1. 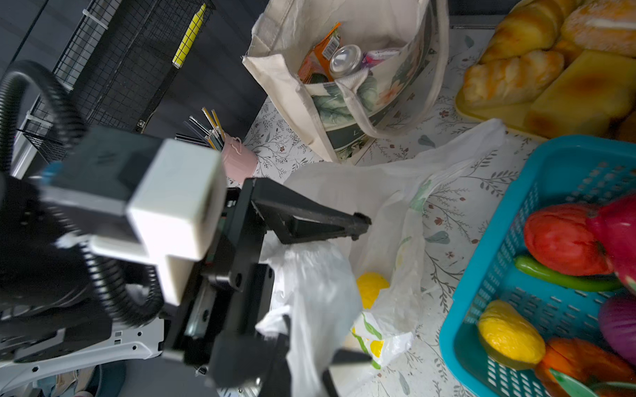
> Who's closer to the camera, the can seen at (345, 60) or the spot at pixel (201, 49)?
the can seen at (345, 60)
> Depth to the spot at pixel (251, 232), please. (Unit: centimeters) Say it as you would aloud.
sixteen centimetres
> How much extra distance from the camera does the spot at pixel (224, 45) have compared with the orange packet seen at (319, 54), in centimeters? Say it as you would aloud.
sixteen centimetres
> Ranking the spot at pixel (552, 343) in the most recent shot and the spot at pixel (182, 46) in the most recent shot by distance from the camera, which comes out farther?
the spot at pixel (182, 46) in the most recent shot
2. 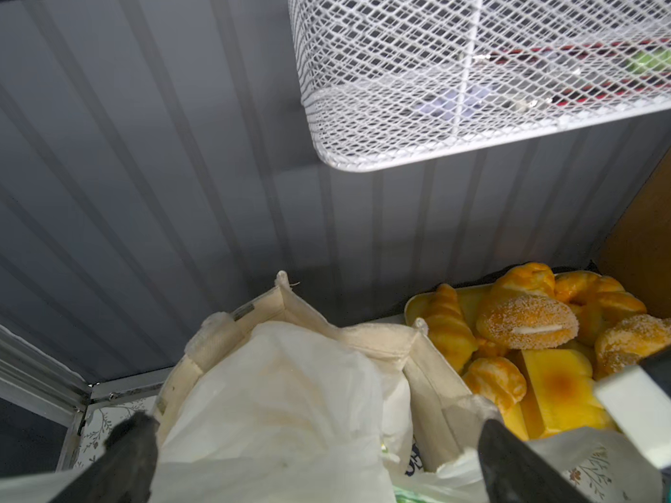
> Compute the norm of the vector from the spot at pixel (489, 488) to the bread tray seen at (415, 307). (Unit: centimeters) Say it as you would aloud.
forty-one centimetres
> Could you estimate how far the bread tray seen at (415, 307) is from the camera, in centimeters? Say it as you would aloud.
forty-nine centimetres
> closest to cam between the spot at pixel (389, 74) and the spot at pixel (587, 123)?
the spot at pixel (389, 74)
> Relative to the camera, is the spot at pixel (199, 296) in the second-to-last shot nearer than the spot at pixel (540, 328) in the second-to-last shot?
yep
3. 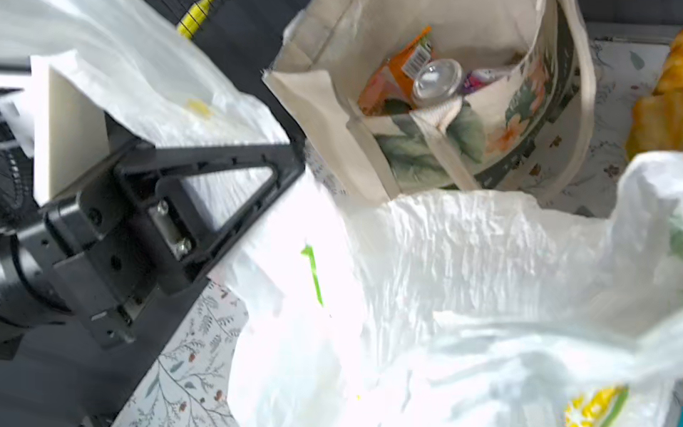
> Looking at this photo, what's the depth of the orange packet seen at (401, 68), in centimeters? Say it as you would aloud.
fifty-one centimetres
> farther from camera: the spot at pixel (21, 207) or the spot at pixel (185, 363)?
the spot at pixel (185, 363)
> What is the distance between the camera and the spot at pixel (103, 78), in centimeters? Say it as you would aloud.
twenty centimetres
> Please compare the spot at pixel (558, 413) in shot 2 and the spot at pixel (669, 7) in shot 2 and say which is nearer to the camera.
the spot at pixel (669, 7) in shot 2
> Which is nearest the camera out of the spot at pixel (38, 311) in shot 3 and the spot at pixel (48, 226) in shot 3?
the spot at pixel (48, 226) in shot 3
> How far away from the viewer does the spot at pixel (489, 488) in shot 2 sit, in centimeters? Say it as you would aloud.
nine centimetres
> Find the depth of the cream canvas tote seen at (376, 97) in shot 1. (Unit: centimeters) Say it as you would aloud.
thirty-two centimetres
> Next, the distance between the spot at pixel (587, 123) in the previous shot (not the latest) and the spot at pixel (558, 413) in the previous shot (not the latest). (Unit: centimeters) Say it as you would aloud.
thirty-one centimetres
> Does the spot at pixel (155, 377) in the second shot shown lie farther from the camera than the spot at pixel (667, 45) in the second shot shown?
yep
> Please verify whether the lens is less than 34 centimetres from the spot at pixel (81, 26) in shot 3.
yep
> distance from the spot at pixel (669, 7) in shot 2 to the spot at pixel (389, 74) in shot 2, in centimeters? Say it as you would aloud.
thirteen centimetres
